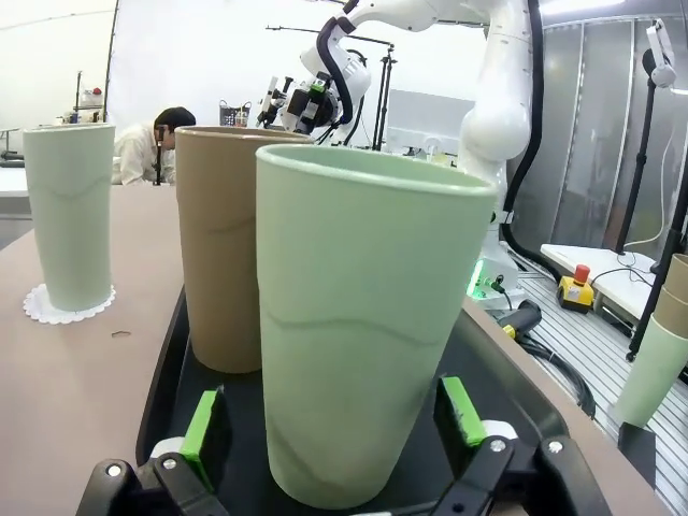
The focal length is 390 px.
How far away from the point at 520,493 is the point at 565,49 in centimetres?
367.4

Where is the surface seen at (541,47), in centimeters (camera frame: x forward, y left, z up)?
(57.7, -38.0, 40.6)

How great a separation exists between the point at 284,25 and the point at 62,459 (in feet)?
10.306

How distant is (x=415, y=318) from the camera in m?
0.111

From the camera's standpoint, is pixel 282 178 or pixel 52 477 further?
pixel 52 477

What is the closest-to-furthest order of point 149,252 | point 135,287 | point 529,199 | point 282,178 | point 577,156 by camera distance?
point 282,178
point 135,287
point 149,252
point 577,156
point 529,199

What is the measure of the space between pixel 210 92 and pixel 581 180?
292.6cm

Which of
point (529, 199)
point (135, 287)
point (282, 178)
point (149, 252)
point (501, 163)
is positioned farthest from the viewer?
point (529, 199)

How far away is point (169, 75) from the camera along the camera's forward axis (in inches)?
100.59

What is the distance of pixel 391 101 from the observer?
81.55 inches

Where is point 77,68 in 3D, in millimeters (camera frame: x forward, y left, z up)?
(3126, 2760, 2110)

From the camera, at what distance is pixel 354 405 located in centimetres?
12.3

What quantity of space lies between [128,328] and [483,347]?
0.293 meters

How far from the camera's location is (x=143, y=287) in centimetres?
35.6

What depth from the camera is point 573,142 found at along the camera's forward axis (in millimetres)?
2616

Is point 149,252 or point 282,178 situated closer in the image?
point 282,178

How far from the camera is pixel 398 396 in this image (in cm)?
12.6

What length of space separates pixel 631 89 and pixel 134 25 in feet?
12.327

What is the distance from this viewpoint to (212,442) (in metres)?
0.106

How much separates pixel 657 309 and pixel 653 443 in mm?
181

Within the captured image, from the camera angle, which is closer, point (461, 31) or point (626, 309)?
point (626, 309)

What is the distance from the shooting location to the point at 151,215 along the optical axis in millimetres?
587

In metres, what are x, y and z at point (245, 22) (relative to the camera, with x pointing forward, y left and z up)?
(2.529, 0.699, 1.868)
